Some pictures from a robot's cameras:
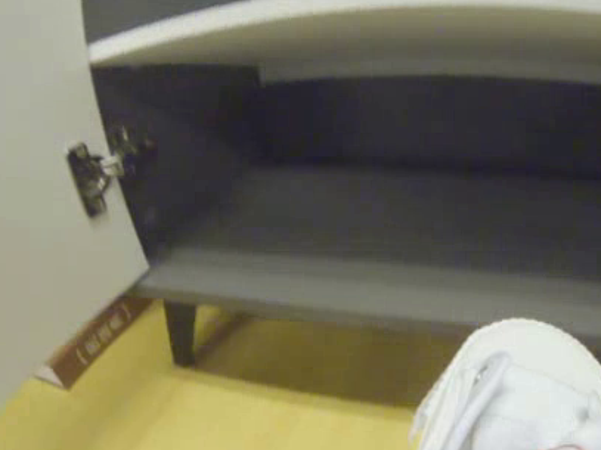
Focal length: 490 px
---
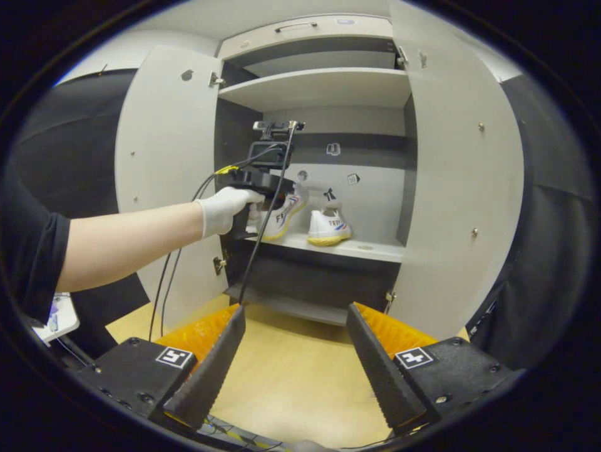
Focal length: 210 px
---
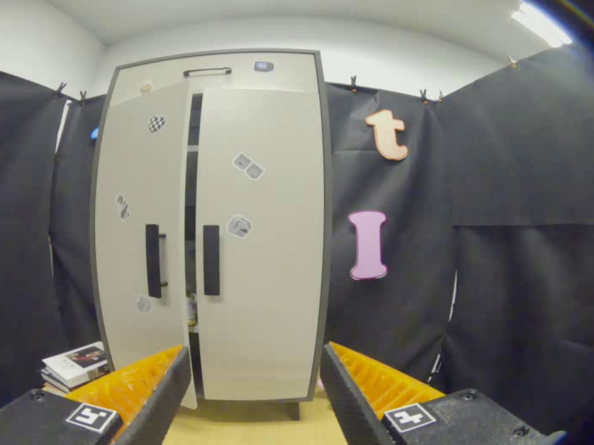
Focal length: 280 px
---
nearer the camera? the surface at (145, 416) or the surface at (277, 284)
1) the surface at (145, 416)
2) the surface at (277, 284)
1)
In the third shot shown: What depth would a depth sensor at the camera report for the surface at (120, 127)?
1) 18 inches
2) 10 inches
1)
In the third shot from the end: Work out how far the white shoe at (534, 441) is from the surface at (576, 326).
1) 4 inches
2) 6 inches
2)
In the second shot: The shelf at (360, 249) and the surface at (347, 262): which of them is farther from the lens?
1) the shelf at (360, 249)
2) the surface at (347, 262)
2)
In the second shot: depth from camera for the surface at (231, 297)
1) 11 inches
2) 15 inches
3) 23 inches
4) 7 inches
3)
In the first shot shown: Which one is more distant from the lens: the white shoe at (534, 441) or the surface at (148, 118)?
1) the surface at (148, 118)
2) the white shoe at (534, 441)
1)
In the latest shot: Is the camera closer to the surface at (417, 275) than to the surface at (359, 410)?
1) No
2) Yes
1)
